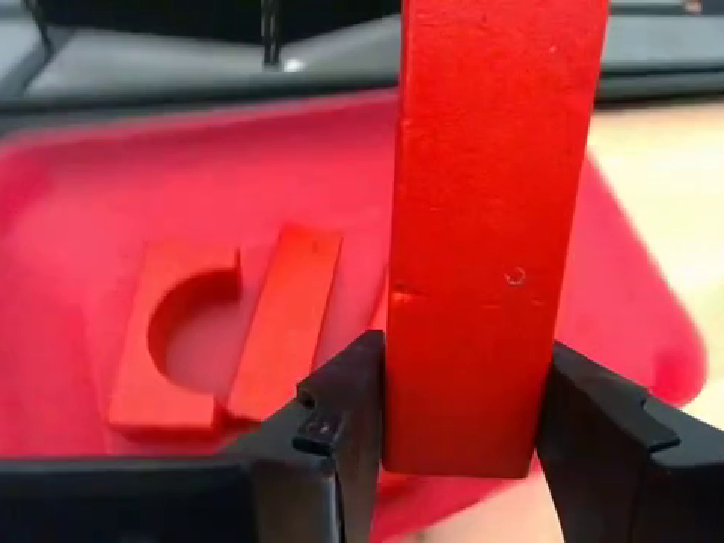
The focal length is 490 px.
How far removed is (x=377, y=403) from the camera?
0.084 metres

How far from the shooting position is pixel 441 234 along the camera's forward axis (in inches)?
2.99

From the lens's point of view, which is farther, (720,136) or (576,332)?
(720,136)

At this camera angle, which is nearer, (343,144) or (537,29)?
(537,29)

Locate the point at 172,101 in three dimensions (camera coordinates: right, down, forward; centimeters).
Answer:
(-7.6, -6.9, 20.6)

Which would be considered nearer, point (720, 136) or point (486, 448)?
point (486, 448)

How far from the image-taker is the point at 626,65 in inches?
10.79

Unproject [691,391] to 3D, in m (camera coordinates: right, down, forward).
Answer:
(0.096, 0.035, 0.133)

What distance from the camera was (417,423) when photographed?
0.087 meters

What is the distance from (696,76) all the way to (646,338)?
0.226 m

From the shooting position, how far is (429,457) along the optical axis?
89mm

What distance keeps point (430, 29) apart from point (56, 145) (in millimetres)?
124

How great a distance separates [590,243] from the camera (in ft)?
0.556

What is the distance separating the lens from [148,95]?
8.00 inches

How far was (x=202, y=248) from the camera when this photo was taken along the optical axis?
164mm

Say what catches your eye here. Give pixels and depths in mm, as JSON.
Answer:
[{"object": "red bar", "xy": [489, 227], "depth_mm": 75}]

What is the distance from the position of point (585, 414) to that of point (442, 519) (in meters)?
0.116

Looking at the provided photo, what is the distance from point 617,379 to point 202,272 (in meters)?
0.126
